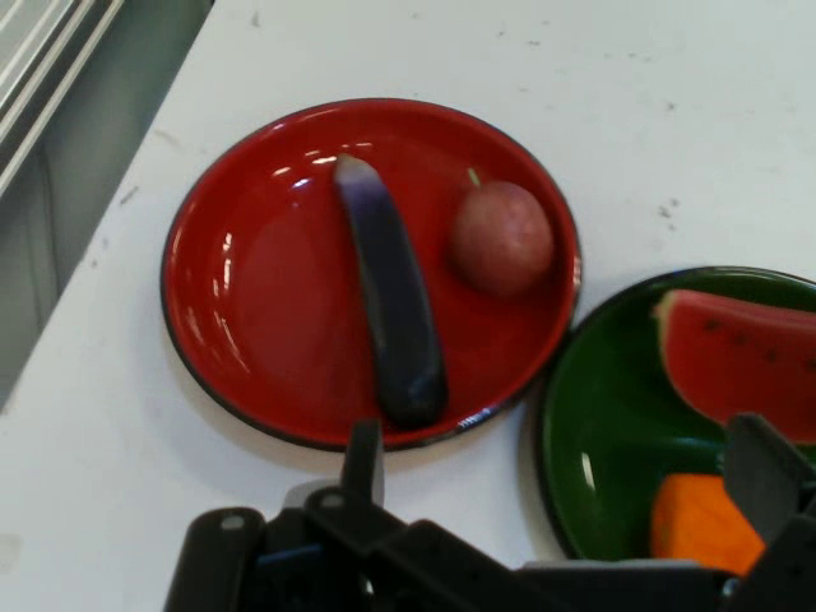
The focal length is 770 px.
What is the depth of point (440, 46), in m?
0.583
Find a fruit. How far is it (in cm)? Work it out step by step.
Pixel: (502, 247)
Edges: (482, 289), (525, 190)
Size in the image = sqrt((525 - 482)^2 + (289 - 190)^2) = 108 px
Actual size ≈ 6.1 cm
Distance = focal length * actual size / size in the image = 770 * 6.1 / 108 = 43.5 cm
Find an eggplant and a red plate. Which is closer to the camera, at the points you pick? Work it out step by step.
Eggplant: pixel (409, 364), depth ≈ 40.7 cm
Red plate: pixel (264, 313), depth ≈ 46.9 cm
Depths: 40.7 < 46.9
Closer to the camera: eggplant
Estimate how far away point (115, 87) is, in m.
0.826
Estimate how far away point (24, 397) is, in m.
0.450
